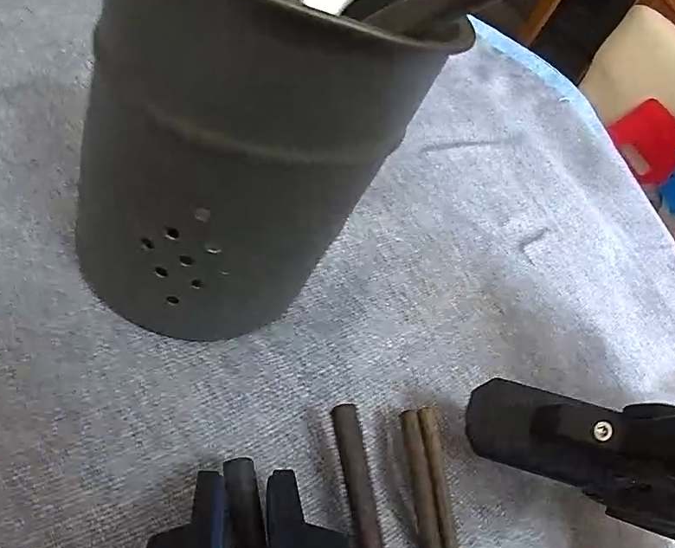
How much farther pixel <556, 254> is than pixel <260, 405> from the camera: 13.0 cm.
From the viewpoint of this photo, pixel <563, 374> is 21.6 cm away.
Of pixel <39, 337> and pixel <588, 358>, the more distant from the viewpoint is pixel <588, 358>.
